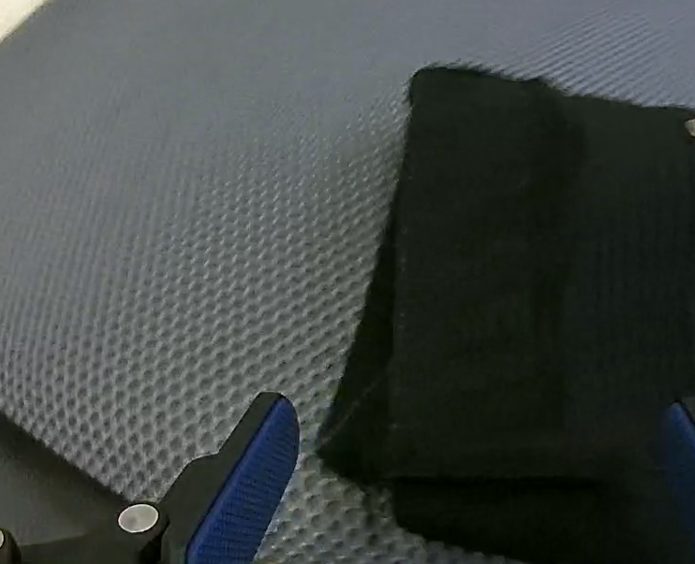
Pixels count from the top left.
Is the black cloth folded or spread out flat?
Folded
From the camera, how far is the folded black pants at pixel x=661, y=287?
155 millimetres or so.
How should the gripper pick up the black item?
Pinch an edge gently and lift slowly
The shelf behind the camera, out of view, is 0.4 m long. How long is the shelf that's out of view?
0.4 m
80 millimetres — is the point at x=323, y=550 closer than that to the camera? True or false?
false
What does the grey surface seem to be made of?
Textured mesh fabric
